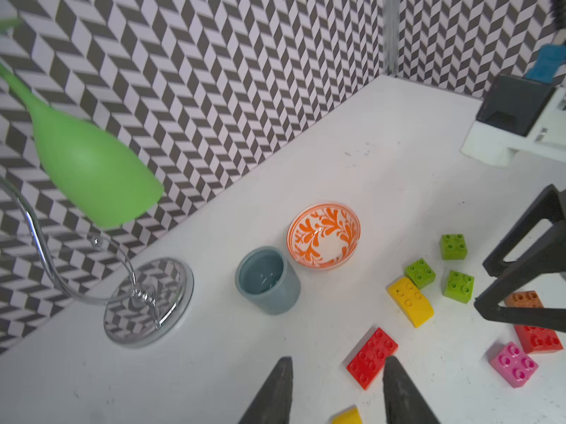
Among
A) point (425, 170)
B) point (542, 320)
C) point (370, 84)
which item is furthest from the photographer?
point (370, 84)

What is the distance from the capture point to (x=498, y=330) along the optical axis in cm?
24.5

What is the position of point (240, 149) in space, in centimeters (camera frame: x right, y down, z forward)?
(-9.4, -13.7, 60.5)

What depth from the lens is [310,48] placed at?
595 millimetres

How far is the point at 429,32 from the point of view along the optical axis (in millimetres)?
608

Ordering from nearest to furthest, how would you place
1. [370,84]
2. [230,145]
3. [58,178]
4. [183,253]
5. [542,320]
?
[542,320] → [58,178] → [183,253] → [230,145] → [370,84]

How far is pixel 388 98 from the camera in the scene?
0.615 m

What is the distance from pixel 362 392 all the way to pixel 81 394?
427 mm

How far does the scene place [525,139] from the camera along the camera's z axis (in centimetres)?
12.0

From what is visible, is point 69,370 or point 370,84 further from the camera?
point 370,84

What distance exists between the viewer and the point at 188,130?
52.9 centimetres

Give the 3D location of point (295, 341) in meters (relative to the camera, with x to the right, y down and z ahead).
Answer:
(0.019, 0.174, 0.330)

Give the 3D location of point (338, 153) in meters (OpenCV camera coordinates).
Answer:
(0.133, -0.125, 0.544)

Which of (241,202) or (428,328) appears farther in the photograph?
(241,202)

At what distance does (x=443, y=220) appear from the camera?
35.4cm

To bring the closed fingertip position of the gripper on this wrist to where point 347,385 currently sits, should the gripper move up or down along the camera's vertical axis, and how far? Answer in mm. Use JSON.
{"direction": "down", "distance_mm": 147}

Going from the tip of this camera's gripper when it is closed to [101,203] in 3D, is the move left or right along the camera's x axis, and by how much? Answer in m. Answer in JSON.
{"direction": "left", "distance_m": 0.218}

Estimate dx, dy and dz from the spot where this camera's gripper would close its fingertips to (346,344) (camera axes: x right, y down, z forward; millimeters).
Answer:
(69, 112, 212)

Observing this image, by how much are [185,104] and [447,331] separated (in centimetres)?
56.7

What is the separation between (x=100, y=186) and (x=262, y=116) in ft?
1.256

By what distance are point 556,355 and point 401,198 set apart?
0.928ft

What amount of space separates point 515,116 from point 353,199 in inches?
12.90

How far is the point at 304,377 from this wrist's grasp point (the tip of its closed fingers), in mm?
256

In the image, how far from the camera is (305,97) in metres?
0.642

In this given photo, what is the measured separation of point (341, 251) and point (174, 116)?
0.396 metres

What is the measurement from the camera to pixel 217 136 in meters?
0.564

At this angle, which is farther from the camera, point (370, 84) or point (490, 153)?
point (370, 84)
